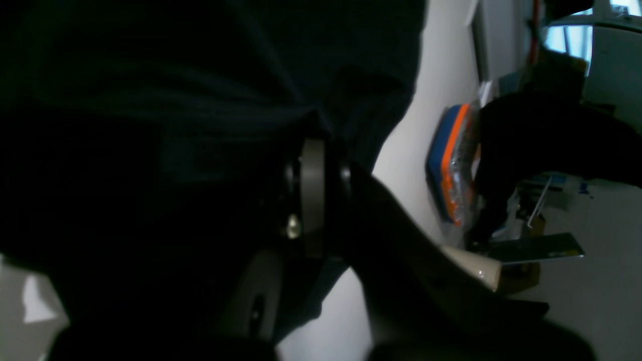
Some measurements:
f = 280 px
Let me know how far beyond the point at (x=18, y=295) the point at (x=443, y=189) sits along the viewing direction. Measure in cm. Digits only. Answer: 26.7
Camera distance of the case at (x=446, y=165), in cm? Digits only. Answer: 33.1
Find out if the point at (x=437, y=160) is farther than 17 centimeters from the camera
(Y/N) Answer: Y
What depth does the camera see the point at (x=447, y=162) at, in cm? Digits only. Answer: 33.0
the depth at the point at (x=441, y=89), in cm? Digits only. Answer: 34.5
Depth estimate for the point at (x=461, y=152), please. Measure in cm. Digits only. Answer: 36.3
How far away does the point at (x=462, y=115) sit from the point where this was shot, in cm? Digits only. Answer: 34.8
